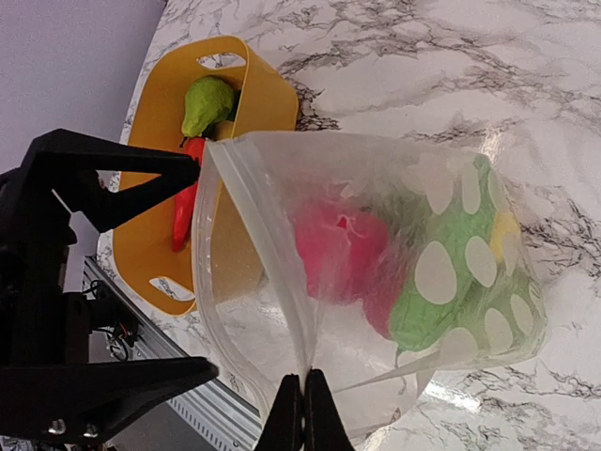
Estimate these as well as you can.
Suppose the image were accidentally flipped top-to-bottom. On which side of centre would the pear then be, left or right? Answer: Left
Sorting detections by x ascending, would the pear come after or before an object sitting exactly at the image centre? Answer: Before
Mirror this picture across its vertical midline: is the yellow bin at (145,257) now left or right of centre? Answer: Right
